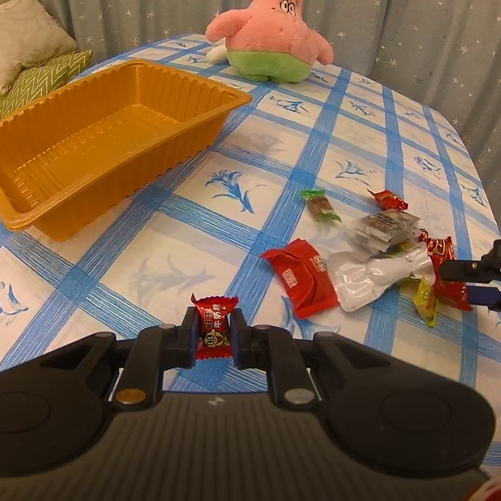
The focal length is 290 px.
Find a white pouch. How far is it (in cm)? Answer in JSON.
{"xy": [369, 277], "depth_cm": 21.3}
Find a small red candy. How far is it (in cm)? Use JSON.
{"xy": [215, 327], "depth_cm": 14.3}
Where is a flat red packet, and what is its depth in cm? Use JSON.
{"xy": [304, 277], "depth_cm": 20.7}
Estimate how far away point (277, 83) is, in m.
0.467
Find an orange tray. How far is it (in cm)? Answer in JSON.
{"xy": [107, 142], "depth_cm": 32.7}
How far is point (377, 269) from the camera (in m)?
0.214
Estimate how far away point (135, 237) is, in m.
0.245
